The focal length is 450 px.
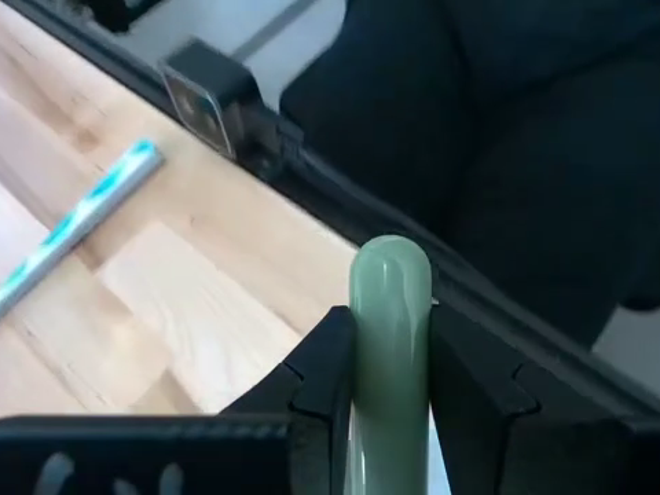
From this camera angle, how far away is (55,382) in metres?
0.21

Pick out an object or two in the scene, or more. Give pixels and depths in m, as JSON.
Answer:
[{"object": "pale green utensil handle", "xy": [391, 281], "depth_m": 0.092}]

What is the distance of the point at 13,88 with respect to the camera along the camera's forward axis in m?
0.30

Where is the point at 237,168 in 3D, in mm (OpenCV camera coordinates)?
(-51, -44, 250)

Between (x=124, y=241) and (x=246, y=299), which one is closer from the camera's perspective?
(x=246, y=299)

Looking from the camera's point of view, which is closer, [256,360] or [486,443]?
[486,443]

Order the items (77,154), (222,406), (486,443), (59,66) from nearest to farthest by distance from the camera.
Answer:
1. (486,443)
2. (222,406)
3. (77,154)
4. (59,66)

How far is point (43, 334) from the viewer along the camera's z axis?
0.22 m

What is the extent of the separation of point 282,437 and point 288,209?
0.667ft

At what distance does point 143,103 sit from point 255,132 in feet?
0.34

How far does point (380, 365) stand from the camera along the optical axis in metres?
0.09

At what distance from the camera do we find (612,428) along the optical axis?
4.1 centimetres

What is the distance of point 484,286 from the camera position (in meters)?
0.20

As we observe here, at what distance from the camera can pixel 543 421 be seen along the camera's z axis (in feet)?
0.18

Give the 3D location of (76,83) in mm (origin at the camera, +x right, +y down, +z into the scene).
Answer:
(-165, -107, 298)

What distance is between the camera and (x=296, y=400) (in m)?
0.06

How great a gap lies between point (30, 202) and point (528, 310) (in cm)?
27.5

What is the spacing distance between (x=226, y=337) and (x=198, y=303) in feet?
0.08
